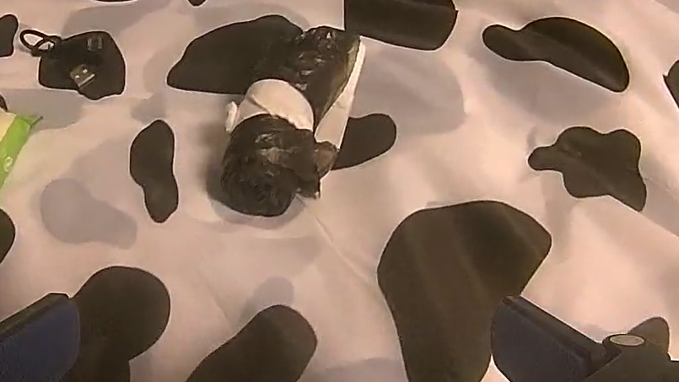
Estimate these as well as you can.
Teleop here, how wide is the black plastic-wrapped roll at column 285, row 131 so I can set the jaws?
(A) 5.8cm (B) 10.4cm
(A)

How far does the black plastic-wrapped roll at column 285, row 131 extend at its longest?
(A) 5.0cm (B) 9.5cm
(B)

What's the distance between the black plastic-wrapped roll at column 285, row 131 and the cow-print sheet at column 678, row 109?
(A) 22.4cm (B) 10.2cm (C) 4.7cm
(A)

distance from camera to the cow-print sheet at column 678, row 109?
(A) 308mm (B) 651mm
(A)

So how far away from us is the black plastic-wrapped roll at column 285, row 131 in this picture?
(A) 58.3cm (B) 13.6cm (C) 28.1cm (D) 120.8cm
(C)

